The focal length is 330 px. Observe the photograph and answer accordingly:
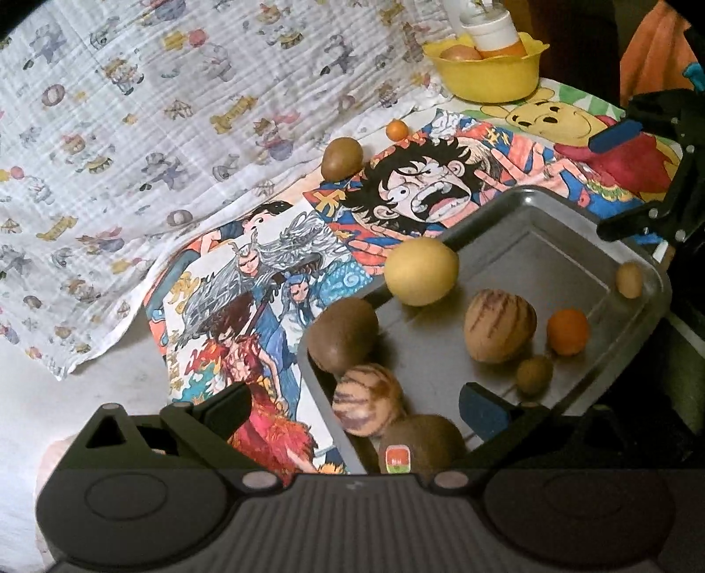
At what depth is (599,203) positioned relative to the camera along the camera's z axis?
24.9cm

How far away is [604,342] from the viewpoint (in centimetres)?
20.0

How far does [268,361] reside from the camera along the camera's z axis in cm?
30.3

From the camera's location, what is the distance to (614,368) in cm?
17.2

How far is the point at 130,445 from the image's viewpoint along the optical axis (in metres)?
0.063

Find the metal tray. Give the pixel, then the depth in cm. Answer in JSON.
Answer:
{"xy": [547, 247], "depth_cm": 26.6}

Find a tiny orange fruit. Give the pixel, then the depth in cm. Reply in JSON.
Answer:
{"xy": [397, 130], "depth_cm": 43.7}

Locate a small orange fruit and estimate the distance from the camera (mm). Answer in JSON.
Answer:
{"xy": [567, 331], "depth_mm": 192}

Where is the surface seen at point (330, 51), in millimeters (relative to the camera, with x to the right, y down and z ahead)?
(-37, -378, 377)

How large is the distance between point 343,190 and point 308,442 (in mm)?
320

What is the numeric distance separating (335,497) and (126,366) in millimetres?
679

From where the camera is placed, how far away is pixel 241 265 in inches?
15.99

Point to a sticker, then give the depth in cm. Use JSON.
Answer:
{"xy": [398, 459], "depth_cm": 17.5}

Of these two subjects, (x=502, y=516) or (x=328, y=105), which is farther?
(x=328, y=105)

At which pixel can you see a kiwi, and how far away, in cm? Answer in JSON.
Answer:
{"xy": [342, 158], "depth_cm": 40.9}

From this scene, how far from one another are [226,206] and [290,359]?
0.928ft

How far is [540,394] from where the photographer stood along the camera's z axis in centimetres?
20.3

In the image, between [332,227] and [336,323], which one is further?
[332,227]

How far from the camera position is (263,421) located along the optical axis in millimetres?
270

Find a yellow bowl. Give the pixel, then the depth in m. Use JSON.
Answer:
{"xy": [489, 79], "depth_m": 0.377}

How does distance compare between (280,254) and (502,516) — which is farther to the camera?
(280,254)

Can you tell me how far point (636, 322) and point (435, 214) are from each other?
23.4 cm

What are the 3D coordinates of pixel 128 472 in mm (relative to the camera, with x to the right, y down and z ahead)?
(-50, 36, 52)
